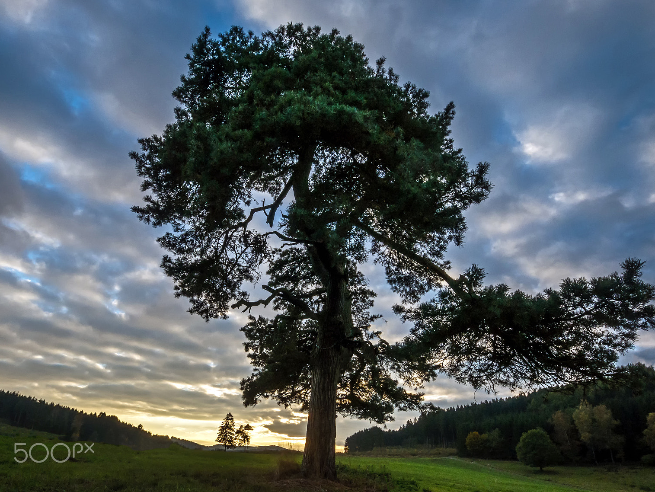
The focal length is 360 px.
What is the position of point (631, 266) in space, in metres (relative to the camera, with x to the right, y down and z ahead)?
(6.04, 0.40, 7.09)

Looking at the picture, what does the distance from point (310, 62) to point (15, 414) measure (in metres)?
83.1

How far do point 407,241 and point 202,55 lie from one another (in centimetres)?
855

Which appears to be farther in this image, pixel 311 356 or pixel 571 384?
pixel 311 356

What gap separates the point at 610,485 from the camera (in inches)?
1840

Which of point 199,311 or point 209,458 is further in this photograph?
point 209,458

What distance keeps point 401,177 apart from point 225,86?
6.96 m

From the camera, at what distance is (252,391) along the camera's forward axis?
17031 mm

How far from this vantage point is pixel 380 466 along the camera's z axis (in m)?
25.7

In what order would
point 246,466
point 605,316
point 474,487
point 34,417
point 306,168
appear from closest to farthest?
point 605,316 → point 306,168 → point 246,466 → point 474,487 → point 34,417

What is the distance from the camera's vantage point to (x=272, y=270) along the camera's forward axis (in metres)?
15.1

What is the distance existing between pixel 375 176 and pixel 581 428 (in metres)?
79.5

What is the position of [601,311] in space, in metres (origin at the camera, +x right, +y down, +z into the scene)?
(5.74, 1.36, 7.49)

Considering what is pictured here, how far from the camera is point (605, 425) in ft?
209

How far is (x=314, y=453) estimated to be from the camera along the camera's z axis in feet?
33.4

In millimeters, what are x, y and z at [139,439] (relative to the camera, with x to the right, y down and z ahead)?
(-16201, 16704, 31355)

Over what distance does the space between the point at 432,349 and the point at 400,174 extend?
432 centimetres

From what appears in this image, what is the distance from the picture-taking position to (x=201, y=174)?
8.47m

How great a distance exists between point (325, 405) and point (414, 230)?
572cm

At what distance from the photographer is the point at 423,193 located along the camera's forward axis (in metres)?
8.11

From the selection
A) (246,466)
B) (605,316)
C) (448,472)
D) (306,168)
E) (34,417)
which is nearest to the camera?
(605,316)

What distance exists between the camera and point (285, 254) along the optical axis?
14.9m
